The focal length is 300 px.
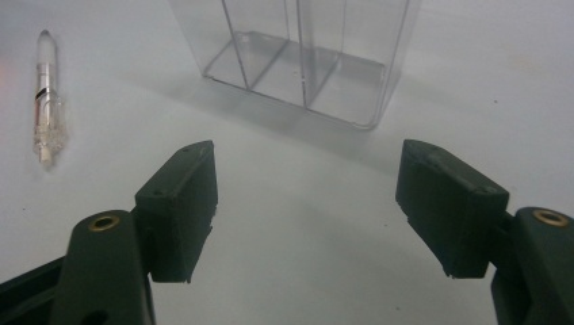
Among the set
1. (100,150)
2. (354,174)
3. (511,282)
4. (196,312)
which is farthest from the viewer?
(100,150)

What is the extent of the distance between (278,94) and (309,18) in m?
0.07

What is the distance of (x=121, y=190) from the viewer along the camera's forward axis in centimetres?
16.3

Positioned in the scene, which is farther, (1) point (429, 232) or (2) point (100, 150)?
(2) point (100, 150)

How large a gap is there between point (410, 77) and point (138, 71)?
0.19 m

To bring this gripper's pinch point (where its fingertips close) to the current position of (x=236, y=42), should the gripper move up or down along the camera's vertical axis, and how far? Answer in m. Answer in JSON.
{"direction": "up", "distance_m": 0.072}

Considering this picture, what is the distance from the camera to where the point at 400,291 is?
0.409 feet

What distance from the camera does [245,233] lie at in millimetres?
144

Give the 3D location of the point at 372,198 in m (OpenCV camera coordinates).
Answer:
(0.043, 0.018, 0.148)

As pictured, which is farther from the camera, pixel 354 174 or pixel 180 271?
pixel 354 174

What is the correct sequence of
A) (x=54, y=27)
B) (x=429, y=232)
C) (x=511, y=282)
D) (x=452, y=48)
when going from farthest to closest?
1. (x=54, y=27)
2. (x=452, y=48)
3. (x=429, y=232)
4. (x=511, y=282)

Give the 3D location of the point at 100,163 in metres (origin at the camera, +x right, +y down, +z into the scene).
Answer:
(-0.111, 0.001, 0.175)

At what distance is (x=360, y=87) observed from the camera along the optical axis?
0.19 metres

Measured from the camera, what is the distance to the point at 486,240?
0.07 m

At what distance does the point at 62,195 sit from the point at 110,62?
11.3 cm

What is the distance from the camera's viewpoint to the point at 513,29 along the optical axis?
20.5 centimetres

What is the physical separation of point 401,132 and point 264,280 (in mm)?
109

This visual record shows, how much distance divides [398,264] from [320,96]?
0.351ft

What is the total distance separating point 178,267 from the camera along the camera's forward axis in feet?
0.24

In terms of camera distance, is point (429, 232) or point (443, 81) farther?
point (443, 81)

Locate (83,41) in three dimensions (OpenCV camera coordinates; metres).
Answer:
(-0.170, -0.101, 0.244)

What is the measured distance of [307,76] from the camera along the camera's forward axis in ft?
0.52

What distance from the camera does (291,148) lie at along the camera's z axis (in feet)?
0.55

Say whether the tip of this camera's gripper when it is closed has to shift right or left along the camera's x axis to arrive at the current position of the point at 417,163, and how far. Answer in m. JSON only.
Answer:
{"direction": "right", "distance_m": 0.031}

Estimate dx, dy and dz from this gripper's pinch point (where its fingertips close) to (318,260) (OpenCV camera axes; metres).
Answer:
(0.006, 0.038, 0.022)

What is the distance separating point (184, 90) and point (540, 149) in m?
0.21

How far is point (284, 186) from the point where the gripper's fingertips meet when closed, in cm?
4.5
